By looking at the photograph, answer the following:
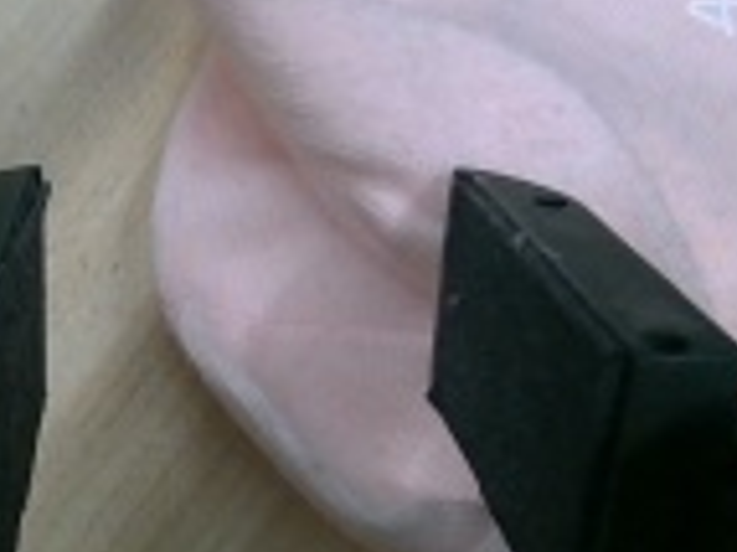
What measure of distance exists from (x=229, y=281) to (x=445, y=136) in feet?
0.082

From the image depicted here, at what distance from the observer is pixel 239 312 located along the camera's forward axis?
0.109 m

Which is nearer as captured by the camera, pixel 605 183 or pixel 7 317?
pixel 7 317

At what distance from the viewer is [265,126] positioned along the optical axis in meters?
0.115

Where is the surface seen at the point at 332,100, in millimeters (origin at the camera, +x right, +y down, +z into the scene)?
(-4, -17, 109)

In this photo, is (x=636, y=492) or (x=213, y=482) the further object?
(x=213, y=482)

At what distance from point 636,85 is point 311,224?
3.8 centimetres

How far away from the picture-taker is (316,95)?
0.109 metres

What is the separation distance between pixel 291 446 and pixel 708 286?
4.4 centimetres

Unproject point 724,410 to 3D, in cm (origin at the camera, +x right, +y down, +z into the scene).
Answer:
(2.2, 0.9, 7.7)

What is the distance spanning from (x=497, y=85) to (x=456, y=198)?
0.061 ft

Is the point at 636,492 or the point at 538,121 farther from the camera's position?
the point at 538,121

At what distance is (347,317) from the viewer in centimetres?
11.0

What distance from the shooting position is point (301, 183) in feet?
0.375

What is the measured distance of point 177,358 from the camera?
12.4cm

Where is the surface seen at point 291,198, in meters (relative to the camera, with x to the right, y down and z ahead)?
(-0.008, -0.008, 0.113)

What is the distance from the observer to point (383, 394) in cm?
10.8

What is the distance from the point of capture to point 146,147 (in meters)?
0.130

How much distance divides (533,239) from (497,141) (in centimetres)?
2.3

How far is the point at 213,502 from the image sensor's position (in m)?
0.121
